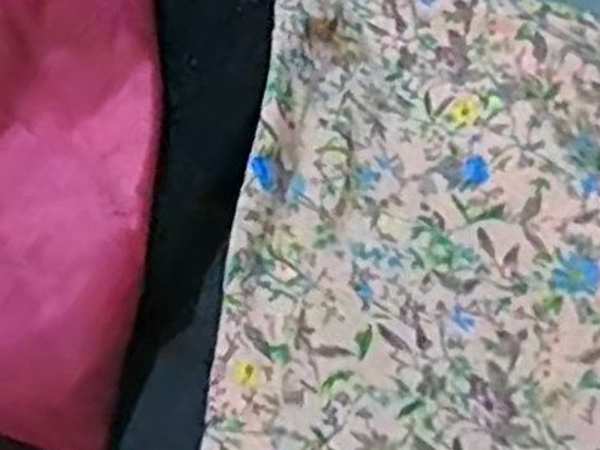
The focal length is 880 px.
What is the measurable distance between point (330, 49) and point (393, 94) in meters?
0.057

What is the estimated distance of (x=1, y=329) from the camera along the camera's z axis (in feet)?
1.525

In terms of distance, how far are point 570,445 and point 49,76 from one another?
0.352 m

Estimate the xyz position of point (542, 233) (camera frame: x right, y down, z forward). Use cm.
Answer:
(14.8, 0.4, 57.5)

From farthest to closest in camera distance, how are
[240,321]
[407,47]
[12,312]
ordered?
[407,47] → [240,321] → [12,312]

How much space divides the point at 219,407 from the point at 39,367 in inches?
4.14

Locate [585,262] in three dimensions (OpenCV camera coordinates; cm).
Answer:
(16.7, 2.0, 55.6)

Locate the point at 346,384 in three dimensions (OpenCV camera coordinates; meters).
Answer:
(0.025, 0.090, 0.523)

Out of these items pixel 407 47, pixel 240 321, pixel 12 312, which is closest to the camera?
pixel 12 312

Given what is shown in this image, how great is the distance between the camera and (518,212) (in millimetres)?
588

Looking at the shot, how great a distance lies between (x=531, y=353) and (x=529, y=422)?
4.3 cm

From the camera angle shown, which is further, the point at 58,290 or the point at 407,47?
the point at 407,47

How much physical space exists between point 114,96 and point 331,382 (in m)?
0.209

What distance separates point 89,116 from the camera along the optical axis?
0.514 meters

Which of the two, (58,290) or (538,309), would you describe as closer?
(58,290)

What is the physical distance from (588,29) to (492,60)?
0.099 metres

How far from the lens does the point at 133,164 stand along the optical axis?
20.39 inches

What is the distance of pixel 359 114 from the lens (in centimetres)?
62.8

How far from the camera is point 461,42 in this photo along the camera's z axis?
2.207 ft

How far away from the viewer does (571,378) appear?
1.727 feet

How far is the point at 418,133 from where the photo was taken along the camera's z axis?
0.643 m

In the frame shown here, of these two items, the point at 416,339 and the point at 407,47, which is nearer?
the point at 416,339

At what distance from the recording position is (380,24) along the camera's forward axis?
27.12 inches
